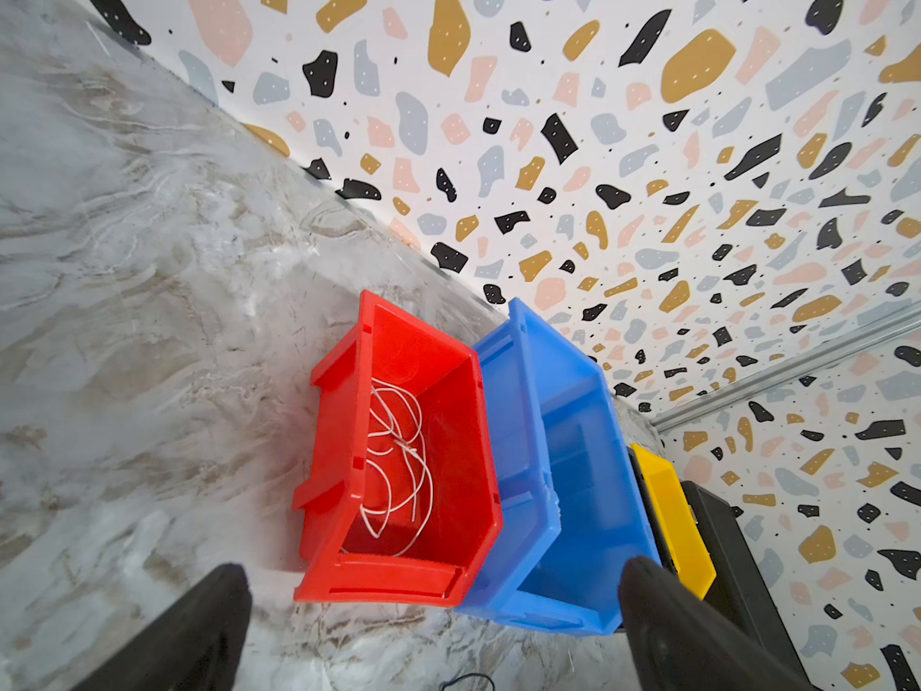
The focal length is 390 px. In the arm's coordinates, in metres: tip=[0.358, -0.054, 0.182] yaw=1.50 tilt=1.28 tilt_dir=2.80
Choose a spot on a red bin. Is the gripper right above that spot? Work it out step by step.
Red bin: pixel (479, 455)
Where the gripper would land: (210, 646)
Offset right in the picture ≈ 0.127 m
Offset up in the picture ≈ 0.112 m
Picture right, in the arm's axes = (cos(yaw), sin(yaw)) = (cos(1.50), sin(1.50)) = (0.071, 0.997)
Picture up, in the arm's axes = (-sin(yaw), cos(yaw)) = (-0.997, 0.071)
Move = offset right × picture right + offset up × picture up = 0.127 × (0.071, 0.997) + 0.112 × (-0.997, 0.071) = (-0.103, 0.135) m
New position = tip + move = (0.358, -0.054) + (-0.103, 0.135) = (0.255, 0.081) m
Distance to move = √((-0.103)² + 0.135²) = 0.170 m
Lined up (within 0.02 m)? 0.170 ≥ 0.02, so no
